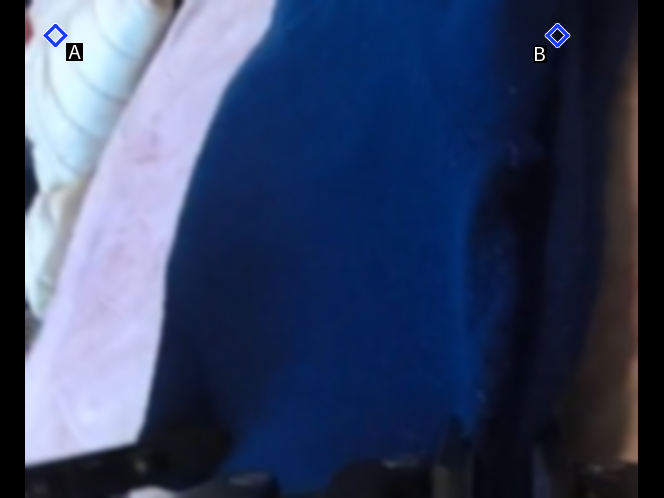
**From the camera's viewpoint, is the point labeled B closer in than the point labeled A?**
yep

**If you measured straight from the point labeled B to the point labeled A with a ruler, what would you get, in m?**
0.853 m

